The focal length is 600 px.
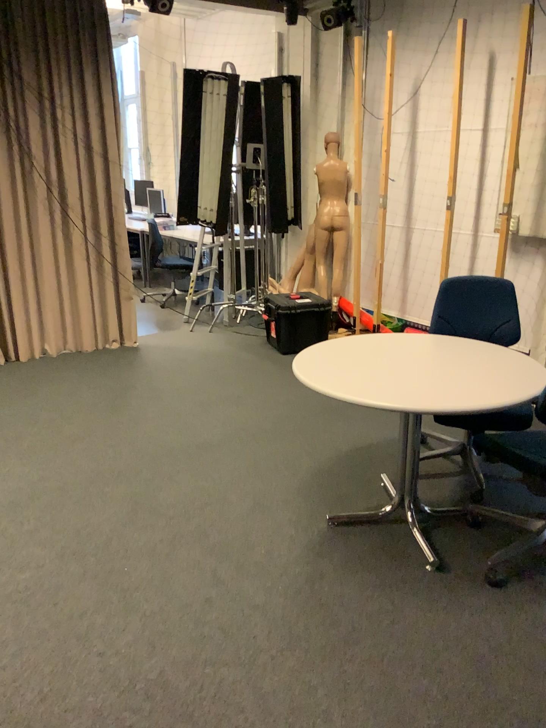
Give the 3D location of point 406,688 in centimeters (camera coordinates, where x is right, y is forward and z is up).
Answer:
(40, 180, -99)

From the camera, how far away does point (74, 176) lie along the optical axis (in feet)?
15.2

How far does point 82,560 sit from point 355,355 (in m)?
1.36

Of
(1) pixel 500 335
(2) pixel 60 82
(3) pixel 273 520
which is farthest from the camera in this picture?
(2) pixel 60 82

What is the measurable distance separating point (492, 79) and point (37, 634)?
4.33 metres

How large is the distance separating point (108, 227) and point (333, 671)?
396 cm

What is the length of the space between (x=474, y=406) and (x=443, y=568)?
734mm

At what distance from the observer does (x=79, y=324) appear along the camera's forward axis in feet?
16.3

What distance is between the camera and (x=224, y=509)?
2.76 meters

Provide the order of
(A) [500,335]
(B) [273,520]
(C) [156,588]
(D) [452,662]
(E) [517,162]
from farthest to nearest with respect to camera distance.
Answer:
1. (E) [517,162]
2. (A) [500,335]
3. (B) [273,520]
4. (C) [156,588]
5. (D) [452,662]

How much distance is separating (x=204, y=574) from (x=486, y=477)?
5.05ft

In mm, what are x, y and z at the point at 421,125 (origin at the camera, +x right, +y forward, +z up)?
(1219, 4941, 1889)

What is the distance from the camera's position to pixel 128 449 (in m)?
3.31

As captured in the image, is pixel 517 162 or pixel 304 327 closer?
pixel 517 162

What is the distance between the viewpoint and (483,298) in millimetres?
3072

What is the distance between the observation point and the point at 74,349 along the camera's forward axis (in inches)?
197

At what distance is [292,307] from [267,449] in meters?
1.83

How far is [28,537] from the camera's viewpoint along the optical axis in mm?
2520

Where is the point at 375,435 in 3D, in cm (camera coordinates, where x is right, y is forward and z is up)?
(60, 352, -46)

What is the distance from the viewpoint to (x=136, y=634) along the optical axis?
2006mm

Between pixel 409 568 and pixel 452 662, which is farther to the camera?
pixel 409 568

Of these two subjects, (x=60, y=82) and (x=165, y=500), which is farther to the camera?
(x=60, y=82)

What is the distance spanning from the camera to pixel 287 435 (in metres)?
3.51
